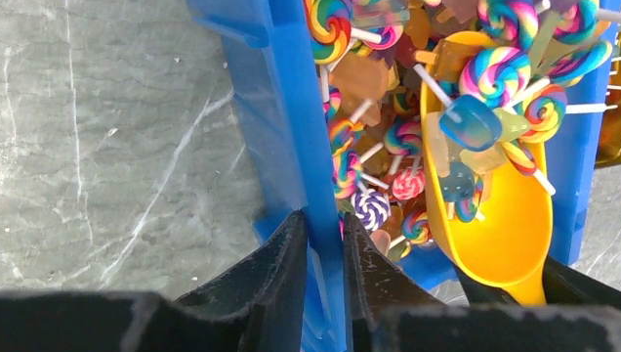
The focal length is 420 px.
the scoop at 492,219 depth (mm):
210
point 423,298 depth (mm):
76
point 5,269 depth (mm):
210
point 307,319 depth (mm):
183
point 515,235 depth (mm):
204
